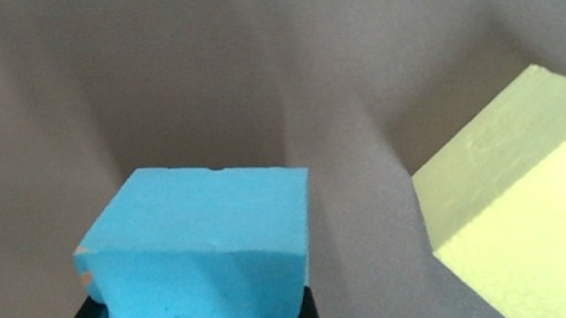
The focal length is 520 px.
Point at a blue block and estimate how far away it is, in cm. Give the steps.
Location: (194, 257)
Edges: (107, 303), (299, 303)
Size in the image = 299 - 107 = 192 px
True size ≈ 5.0 cm
Depth = focal length · true size / size in the image = 520 · 5.0 / 192 = 13.5 cm
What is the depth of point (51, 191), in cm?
23.8
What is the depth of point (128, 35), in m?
0.21
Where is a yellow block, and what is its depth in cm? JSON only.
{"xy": [538, 199], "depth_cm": 13.2}
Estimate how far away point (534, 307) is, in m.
0.14
